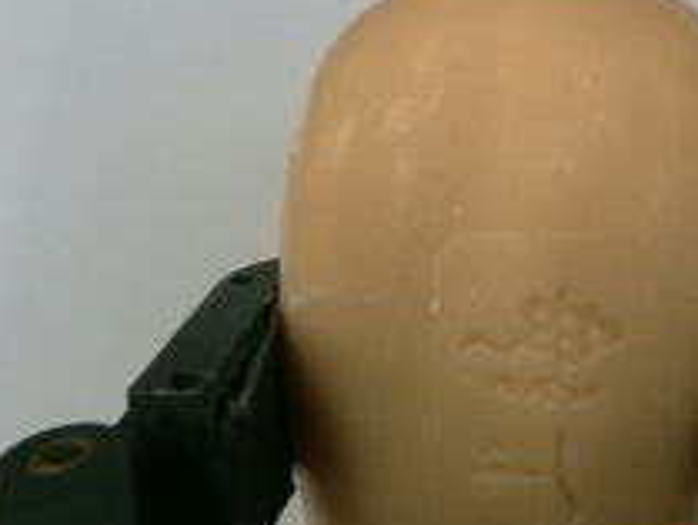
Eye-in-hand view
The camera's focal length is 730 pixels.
| range to the peach soap at column 519, row 305 (millimeters) | 71 |
| measured depth of the surface at column 148, row 28 (millimeters) | 244 |
| farther object (the surface at column 45, row 376 | the surface at column 569, row 245) | surface at column 45, row 376 |
| how much farther the surface at column 242, row 75 is than the surface at column 549, row 75 (millimeters) | 160 |
